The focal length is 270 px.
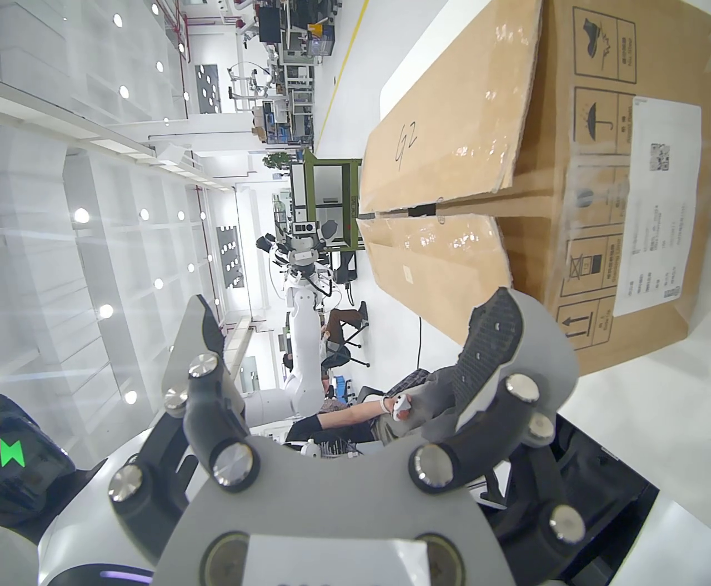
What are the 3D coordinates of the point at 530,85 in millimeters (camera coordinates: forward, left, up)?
(127, -97, 102)

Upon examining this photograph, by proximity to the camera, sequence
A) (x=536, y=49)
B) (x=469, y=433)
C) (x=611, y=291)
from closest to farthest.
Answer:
(x=469, y=433) < (x=536, y=49) < (x=611, y=291)

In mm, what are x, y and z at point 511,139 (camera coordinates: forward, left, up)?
(137, -91, 77)

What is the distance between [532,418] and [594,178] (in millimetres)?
148

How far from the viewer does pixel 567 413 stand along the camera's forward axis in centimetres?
30.8

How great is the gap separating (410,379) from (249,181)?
6434 millimetres

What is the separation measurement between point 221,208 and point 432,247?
281.85 inches

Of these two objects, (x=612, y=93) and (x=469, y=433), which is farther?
(x=612, y=93)

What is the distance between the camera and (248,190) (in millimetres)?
6382

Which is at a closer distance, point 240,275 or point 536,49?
point 536,49

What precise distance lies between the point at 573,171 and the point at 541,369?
126 mm

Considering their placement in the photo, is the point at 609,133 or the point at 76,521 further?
the point at 76,521

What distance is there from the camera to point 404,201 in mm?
260

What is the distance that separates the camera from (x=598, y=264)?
150mm

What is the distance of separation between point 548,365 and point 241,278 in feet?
23.229

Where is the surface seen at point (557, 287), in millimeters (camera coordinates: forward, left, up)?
(149, -126, -3)

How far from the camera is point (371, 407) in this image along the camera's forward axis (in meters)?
1.184

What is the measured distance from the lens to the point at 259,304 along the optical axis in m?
6.683

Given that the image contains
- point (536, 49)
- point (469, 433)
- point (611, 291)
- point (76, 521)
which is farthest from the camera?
point (76, 521)

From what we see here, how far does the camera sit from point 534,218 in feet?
0.488

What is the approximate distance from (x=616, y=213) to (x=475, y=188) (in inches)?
3.36

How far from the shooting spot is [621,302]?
0.161 meters

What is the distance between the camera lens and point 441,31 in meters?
0.433
